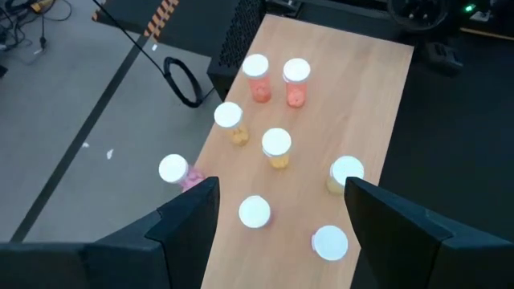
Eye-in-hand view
1. To grab the bottle at [229, 111] from the side while staying clear of the white cap at [329, 240], approach from its right or left side, camera's view?
(A) left (B) right
(A) left
2. Which way would you flick the white cap at [329, 240], right or left from the camera's view, to widen its gap to the bottle at [229, 111]?
(A) left (B) right
(B) right
3. With y pointing up, when moving the mouse from the white cap at [329, 240] to the bottle at [229, 111], is the vertical offset negative or positive?
(A) negative (B) positive
(B) positive
